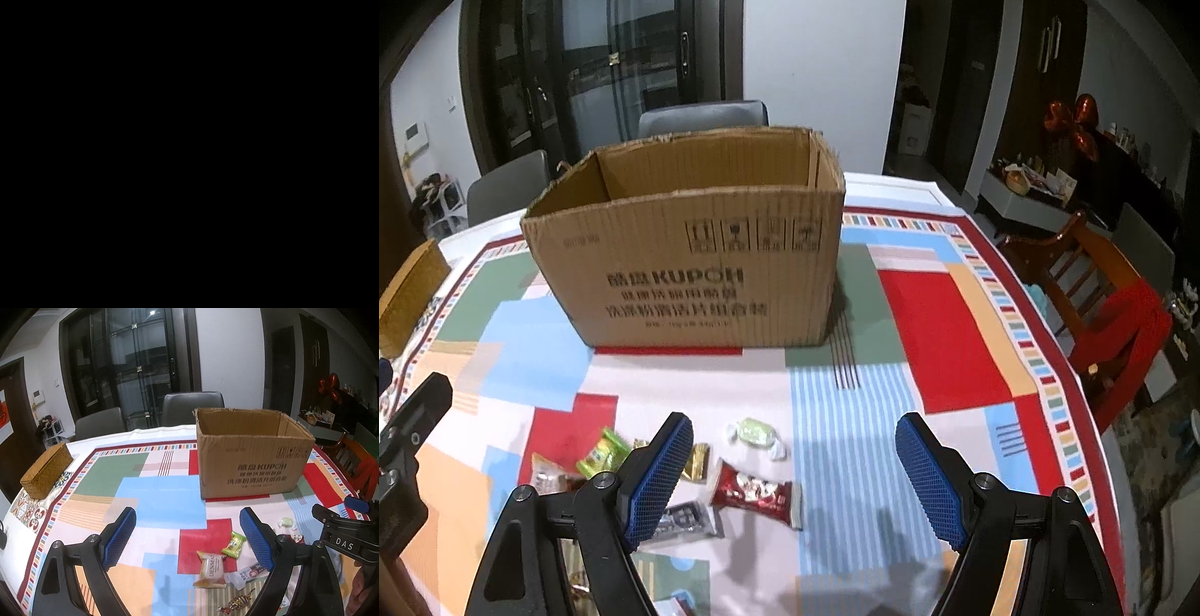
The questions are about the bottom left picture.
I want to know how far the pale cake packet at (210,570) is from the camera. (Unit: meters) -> around 0.168 meters
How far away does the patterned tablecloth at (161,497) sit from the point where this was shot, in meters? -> around 0.319 meters
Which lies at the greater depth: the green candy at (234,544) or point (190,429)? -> point (190,429)
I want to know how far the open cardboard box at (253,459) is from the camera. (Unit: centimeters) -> around 23.0 centimeters
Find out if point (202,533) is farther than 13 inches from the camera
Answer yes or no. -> no
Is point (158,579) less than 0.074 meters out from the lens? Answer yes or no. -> no
